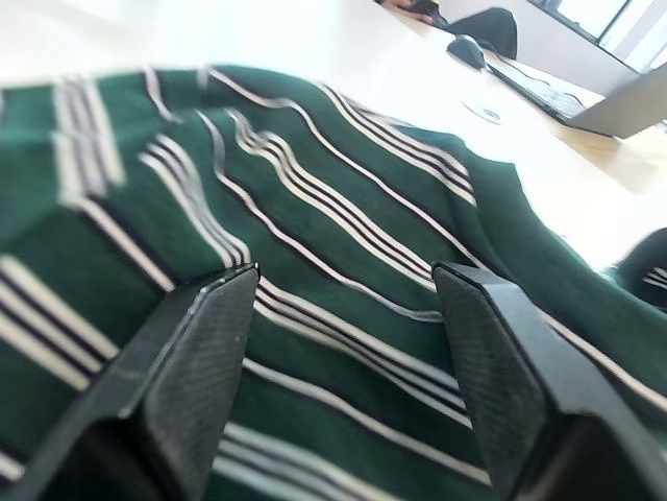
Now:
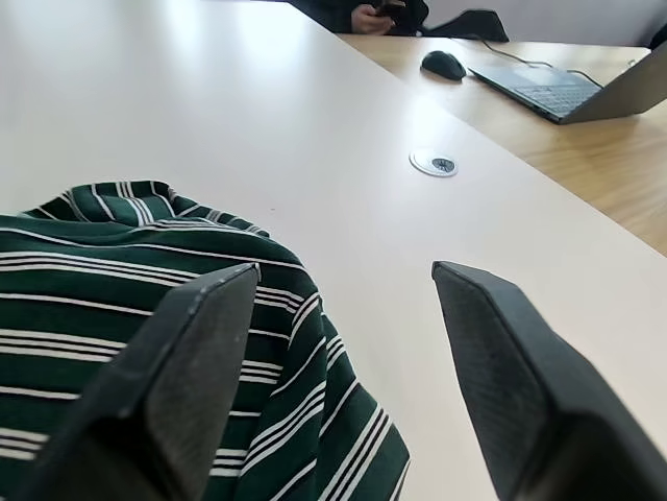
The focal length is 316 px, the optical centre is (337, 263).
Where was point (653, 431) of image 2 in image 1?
out of view
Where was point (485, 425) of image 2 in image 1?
on the gripper
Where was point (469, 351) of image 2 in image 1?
on the gripper
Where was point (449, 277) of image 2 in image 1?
on the gripper
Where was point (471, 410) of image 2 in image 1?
on the gripper
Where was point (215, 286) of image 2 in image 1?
on the gripper
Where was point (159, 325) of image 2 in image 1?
on the gripper
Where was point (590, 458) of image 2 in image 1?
on the gripper
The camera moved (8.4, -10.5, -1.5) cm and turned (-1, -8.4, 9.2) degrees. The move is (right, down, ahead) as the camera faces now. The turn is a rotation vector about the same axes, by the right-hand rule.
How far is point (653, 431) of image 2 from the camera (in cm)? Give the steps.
In image 1: out of view, so can't triangulate
Depth ≈ 19.4 cm
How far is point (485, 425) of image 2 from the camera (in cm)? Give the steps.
In image 1: it moves with the camera, so can't triangulate
Depth ≈ 7.0 cm
